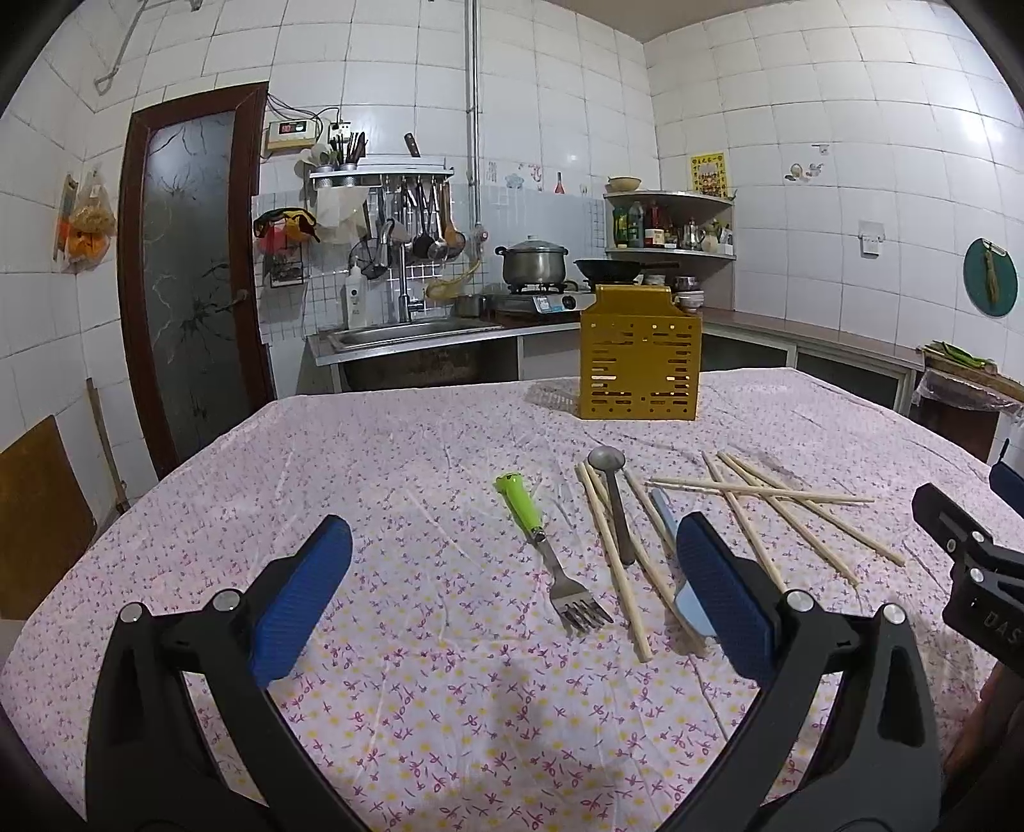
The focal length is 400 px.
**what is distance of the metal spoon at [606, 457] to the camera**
36.5 centimetres.

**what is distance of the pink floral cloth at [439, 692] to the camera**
14.9 centimetres.

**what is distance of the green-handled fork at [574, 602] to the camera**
20.6 centimetres.

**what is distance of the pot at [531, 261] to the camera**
139.9 centimetres.

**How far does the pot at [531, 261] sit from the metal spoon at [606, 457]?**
119.2 centimetres.

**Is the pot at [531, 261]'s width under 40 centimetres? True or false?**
True.

